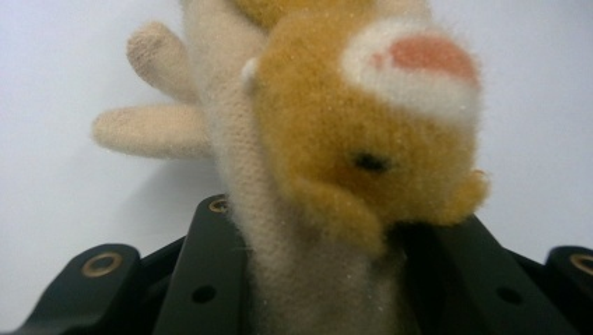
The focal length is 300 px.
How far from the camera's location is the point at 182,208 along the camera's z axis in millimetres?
142

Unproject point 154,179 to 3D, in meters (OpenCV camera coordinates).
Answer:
(-0.068, 0.006, 0.145)

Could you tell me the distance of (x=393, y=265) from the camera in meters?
0.078

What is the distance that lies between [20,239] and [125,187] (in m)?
0.050

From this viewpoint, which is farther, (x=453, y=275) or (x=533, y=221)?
(x=533, y=221)

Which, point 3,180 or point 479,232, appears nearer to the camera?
point 479,232

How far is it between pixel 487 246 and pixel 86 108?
0.180 metres

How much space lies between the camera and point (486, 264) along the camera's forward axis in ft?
0.203

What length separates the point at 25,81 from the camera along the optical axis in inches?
6.17

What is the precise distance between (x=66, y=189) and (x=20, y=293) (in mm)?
47

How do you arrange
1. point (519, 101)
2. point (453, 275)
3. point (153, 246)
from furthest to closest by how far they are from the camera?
point (519, 101) → point (153, 246) → point (453, 275)

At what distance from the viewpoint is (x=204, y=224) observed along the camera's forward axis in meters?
0.075

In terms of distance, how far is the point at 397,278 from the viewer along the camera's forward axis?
0.078m

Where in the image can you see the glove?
(329, 161)

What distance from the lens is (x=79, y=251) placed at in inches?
5.36

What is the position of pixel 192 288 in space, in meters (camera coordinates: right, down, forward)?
(-0.020, 0.023, 0.057)

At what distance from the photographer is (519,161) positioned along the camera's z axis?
15.1 centimetres

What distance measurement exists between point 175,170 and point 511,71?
18.5cm
